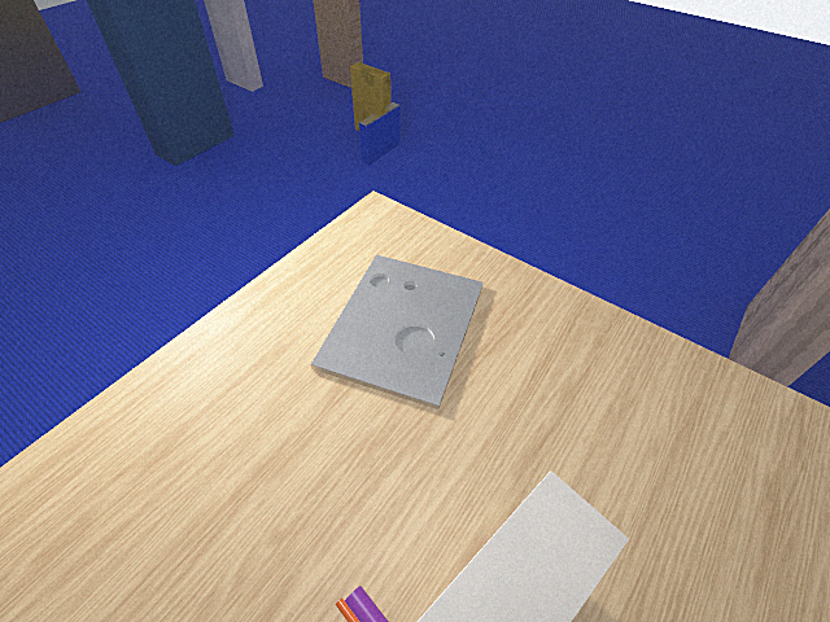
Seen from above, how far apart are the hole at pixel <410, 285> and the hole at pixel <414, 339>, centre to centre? 8.3 cm
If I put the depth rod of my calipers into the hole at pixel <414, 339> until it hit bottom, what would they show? 0.6 cm
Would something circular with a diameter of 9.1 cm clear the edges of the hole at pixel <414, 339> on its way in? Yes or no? no
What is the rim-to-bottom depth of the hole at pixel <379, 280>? 0.6 cm
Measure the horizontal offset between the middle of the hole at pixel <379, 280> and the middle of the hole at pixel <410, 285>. 4.0 cm
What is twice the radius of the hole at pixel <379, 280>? 2.4 cm
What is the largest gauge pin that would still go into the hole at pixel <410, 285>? 1.6 cm
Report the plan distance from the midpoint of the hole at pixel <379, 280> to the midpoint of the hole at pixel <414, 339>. 10.1 cm
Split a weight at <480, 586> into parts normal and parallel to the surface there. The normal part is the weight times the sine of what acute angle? 90°
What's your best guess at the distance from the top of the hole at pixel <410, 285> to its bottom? 0.7 cm
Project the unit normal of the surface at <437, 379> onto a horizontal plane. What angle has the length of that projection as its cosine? 90°
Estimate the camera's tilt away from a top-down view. 40°
